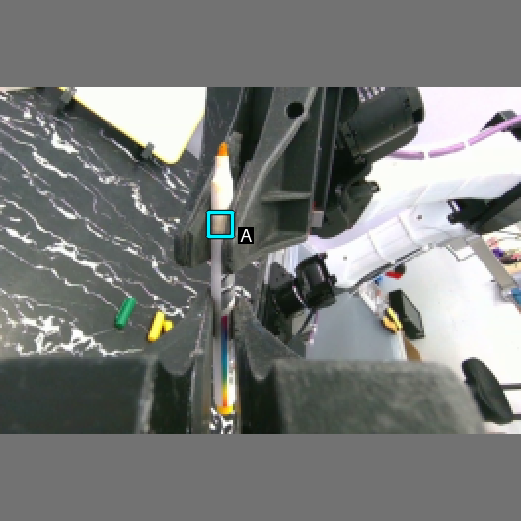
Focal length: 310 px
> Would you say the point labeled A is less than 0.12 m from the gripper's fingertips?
yep
